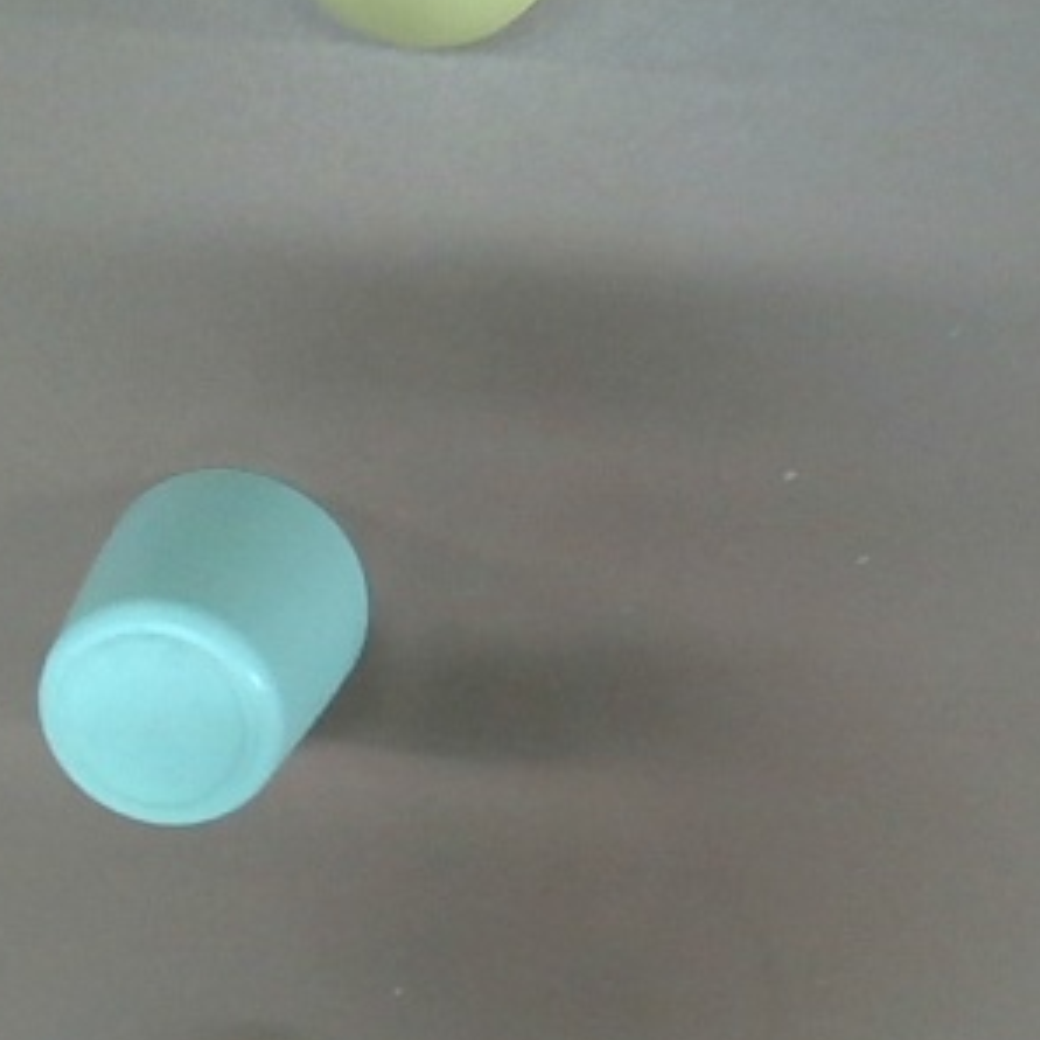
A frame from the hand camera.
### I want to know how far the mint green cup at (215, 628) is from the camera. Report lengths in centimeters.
Around 30.1 cm.

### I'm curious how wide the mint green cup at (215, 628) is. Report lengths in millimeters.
Around 64 mm across.

